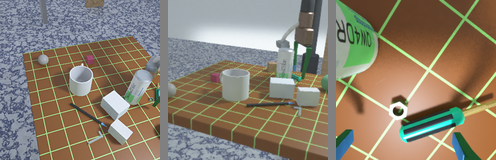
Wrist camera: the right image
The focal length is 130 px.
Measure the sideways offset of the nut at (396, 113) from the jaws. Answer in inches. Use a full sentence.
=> With respect to the gripper tips, the lateral displacement of the nut at (396, 113) is 0.4 inches left.
